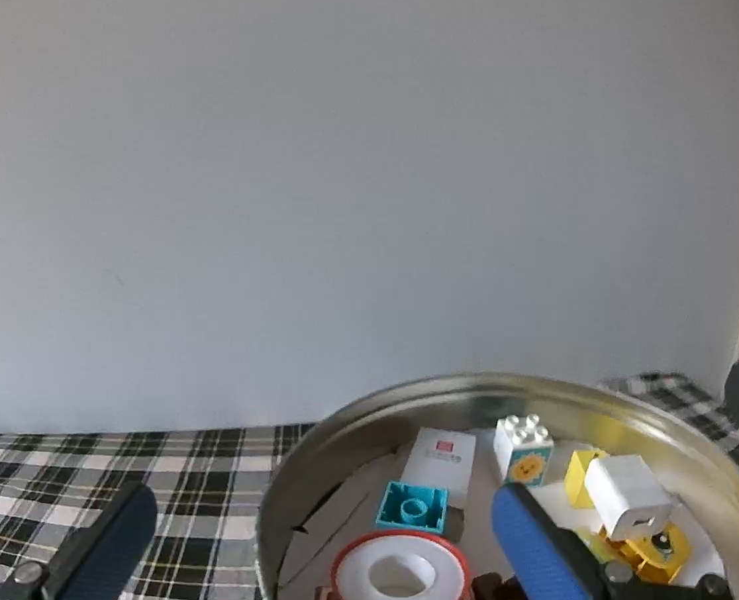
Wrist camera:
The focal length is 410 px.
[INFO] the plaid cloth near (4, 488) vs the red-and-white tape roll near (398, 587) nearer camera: The red-and-white tape roll.
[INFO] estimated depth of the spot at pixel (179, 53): 26 cm.
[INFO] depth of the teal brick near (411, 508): 18 cm.
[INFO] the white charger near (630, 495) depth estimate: 15 cm.
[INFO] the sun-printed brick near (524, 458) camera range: 23 cm.
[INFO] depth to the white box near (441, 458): 23 cm.
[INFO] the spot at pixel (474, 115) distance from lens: 31 cm.
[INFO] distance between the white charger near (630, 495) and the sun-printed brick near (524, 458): 8 cm.
